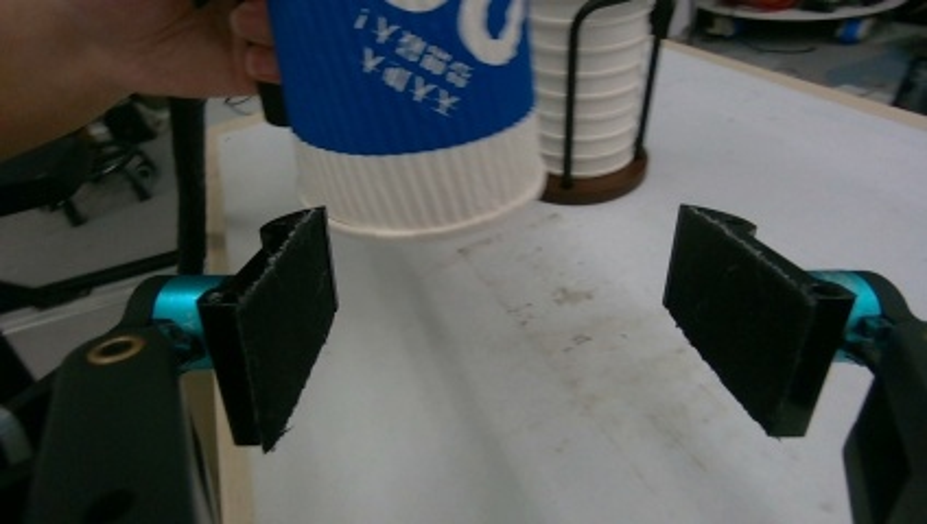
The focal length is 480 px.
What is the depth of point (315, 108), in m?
0.113
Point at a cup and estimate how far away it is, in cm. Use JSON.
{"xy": [403, 99], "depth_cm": 10.7}
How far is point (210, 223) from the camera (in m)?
0.358
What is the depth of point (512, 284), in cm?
27.4
